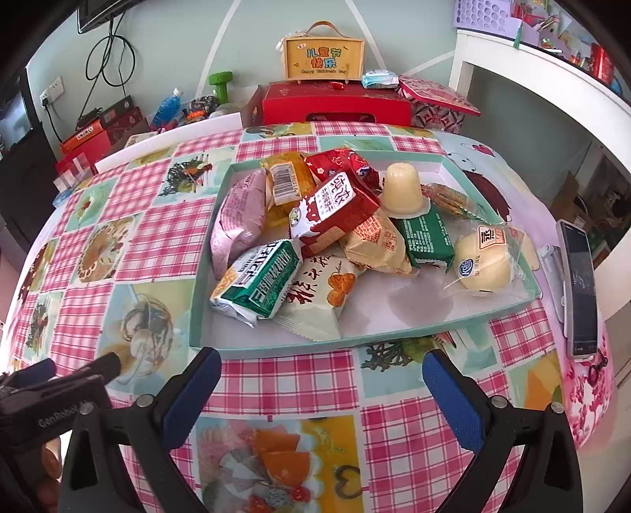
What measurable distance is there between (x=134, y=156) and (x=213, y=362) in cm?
55.7

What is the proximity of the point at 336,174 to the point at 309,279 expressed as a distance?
83 mm

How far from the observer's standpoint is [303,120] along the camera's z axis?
437mm

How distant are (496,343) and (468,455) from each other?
9.8 cm

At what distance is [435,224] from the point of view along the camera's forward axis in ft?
0.607

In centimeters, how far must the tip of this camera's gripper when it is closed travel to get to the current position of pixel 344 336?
4.9

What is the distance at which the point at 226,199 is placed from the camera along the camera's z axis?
196 millimetres

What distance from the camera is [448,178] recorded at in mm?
281

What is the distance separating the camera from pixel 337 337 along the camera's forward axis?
16.7cm

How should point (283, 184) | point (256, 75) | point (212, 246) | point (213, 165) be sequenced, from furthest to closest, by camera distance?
1. point (256, 75)
2. point (213, 165)
3. point (283, 184)
4. point (212, 246)

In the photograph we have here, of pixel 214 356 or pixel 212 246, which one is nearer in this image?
pixel 214 356

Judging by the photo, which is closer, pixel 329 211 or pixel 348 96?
pixel 329 211

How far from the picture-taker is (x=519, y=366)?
14.9 cm

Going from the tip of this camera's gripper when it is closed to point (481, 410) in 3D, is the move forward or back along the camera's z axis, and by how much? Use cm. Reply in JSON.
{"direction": "back", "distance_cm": 7.2}

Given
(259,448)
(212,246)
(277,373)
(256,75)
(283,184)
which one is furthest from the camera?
(256,75)

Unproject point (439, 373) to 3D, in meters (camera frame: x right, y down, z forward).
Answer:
(0.050, 0.039, 0.087)

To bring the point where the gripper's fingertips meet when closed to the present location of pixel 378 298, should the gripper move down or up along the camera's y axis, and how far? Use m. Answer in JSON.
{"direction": "up", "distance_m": 0.021}

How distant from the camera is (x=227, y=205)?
0.190m

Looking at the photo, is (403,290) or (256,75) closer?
(403,290)

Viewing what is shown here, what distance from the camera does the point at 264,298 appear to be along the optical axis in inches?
6.05

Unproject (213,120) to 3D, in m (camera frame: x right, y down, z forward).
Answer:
(-0.209, -0.310, 0.371)

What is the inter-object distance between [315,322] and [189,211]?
22.1 cm

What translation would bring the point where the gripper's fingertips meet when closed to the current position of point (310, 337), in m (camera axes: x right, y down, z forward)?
(-0.008, 0.005, 0.039)

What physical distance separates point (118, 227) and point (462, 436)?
41.6 centimetres

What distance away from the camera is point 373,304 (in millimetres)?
189

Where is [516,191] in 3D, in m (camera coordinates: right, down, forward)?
(0.328, -0.146, 0.286)

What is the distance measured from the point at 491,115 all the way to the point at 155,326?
1.122 metres
